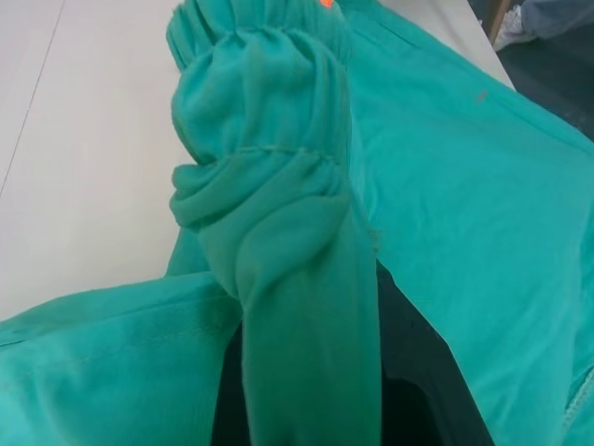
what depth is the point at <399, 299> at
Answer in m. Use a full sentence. The distance from the camera to the point at <399, 299> is 0.069m.
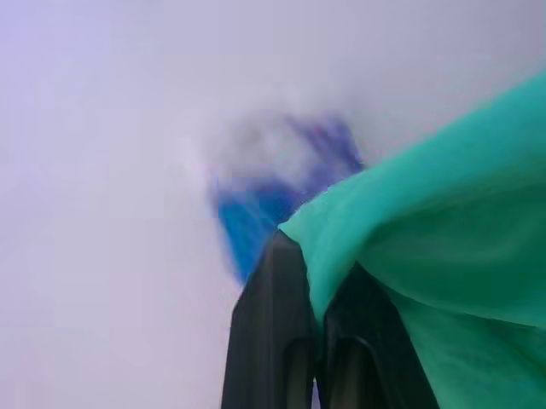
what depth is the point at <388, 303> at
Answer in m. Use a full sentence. The distance from the camera to the point at <388, 303> is 0.064m.
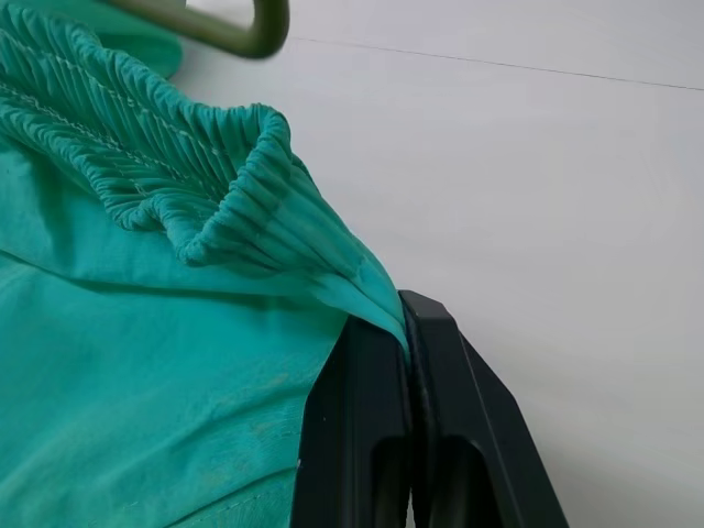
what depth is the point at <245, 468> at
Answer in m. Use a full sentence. The distance from the camera to the point at <245, 468> is 0.093m.
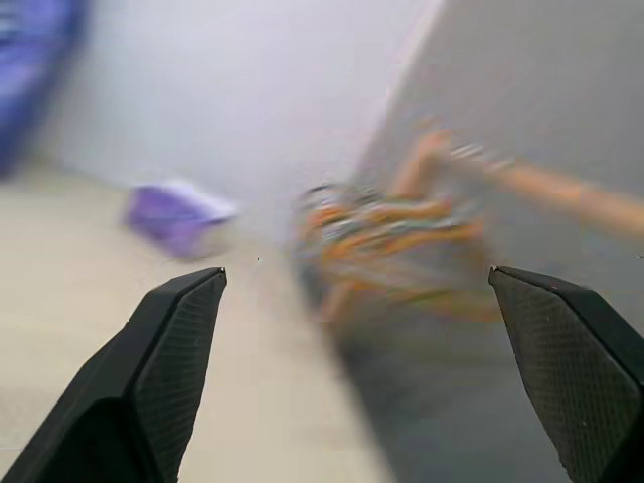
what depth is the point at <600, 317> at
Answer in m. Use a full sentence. The distance from the camera to the point at <600, 317> is 0.071m.
